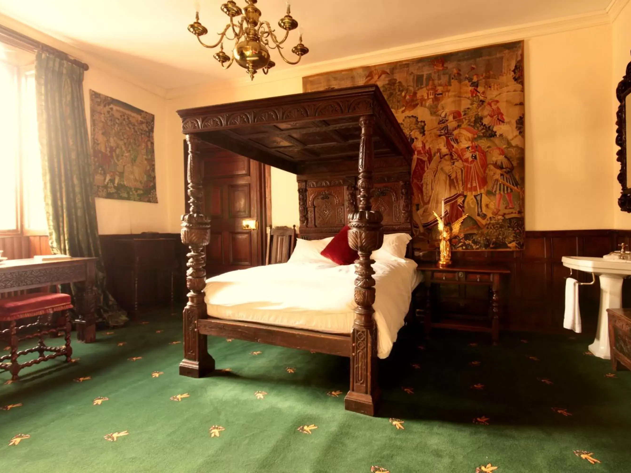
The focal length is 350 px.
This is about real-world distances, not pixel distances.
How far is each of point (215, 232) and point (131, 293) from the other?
1653 millimetres

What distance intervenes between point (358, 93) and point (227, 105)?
3.42 ft

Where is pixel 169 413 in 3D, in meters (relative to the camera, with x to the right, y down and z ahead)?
(-0.99, 1.20, 2.37)

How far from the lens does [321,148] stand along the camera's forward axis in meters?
4.18

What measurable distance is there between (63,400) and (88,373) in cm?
52

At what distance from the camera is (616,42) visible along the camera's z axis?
380 cm

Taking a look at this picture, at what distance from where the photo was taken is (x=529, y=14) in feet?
13.1

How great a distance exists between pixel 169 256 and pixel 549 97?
5.66 metres

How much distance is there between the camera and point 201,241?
2.98 metres

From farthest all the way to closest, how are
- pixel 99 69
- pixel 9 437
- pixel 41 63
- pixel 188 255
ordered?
pixel 99 69 > pixel 41 63 > pixel 188 255 > pixel 9 437

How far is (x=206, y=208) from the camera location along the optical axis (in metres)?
6.18

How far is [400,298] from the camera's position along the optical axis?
3018 mm

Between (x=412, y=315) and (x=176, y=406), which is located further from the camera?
(x=412, y=315)

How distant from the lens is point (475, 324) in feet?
13.0

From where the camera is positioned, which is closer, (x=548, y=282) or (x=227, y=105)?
(x=227, y=105)

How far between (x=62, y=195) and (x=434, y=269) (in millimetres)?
4640

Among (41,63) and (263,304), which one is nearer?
(263,304)

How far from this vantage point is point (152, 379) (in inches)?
116

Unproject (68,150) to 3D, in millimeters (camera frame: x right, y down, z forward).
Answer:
(-3142, -1091, 4483)

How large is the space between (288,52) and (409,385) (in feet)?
14.6

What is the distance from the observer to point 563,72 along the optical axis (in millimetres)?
4078

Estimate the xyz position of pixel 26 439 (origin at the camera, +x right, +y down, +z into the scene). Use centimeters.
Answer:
(-173, 122, 212)

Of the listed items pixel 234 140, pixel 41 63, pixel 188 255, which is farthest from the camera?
pixel 41 63
